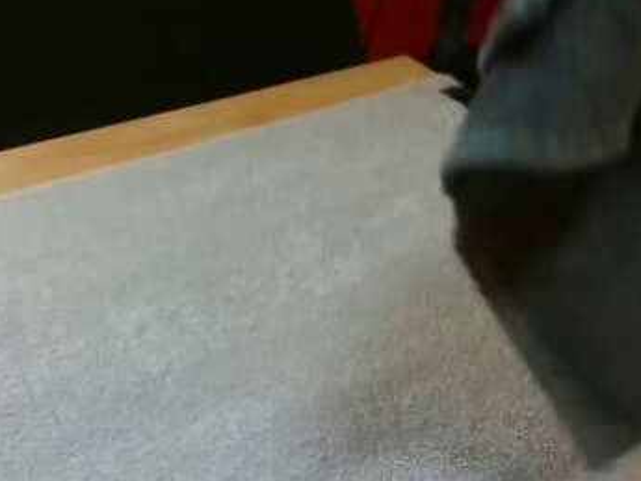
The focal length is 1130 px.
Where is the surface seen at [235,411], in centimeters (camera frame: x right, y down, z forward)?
(-4.7, 9.3, 61.2)

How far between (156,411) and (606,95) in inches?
13.00

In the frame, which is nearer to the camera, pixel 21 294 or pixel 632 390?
pixel 632 390

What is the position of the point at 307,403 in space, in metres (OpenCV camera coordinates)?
(-0.007, 0.090, 0.619)

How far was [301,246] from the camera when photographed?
0.743 m

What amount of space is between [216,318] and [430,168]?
0.235m

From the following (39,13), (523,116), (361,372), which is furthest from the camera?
(39,13)

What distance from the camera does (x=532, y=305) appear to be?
0.450 metres

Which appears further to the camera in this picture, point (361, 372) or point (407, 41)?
point (407, 41)

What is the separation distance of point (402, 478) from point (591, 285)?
0.595 feet

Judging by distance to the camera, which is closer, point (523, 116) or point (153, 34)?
point (523, 116)

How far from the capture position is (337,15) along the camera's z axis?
156.0cm

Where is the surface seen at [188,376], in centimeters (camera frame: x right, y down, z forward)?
(-7.4, 7.6, 63.3)

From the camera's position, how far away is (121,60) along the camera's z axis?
4.500 ft

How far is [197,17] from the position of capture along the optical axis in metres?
1.409

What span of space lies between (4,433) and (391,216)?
305 millimetres

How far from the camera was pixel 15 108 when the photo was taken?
131.4cm

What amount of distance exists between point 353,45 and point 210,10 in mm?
263

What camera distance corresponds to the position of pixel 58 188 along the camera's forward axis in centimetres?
78.6

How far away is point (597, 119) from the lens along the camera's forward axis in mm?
376

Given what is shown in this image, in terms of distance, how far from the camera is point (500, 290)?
0.448 m

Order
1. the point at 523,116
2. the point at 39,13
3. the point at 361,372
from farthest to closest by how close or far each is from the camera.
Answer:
the point at 39,13 > the point at 361,372 > the point at 523,116

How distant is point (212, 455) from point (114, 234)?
0.694ft
